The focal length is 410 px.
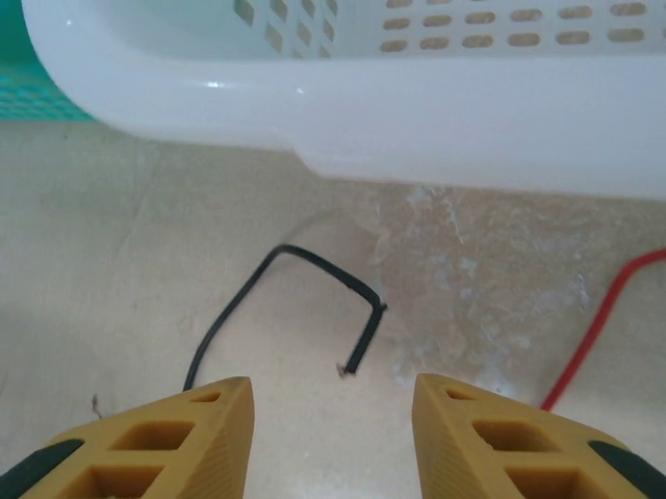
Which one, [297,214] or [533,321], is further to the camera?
[297,214]

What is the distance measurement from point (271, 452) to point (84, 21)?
149 mm

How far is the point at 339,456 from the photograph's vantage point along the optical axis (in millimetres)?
151

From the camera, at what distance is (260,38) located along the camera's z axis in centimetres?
12.0

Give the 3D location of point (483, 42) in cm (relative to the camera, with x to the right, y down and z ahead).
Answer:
(5.7, -7.6, 15.1)

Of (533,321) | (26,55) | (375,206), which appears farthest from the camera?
(375,206)

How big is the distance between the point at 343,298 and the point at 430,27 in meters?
0.110

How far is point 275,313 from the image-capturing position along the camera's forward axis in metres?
0.166

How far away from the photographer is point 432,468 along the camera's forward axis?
80 mm

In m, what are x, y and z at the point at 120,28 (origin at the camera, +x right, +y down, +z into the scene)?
(-0.038, -0.040, 0.074)

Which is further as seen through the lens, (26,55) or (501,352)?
(501,352)

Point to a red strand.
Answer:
[594, 330]

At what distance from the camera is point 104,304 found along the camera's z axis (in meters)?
0.190

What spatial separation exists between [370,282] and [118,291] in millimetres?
118

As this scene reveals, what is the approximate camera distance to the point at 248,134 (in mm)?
61

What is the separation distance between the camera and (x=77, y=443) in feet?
0.210

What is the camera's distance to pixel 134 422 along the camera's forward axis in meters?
0.071

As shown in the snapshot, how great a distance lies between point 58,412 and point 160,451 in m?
0.168
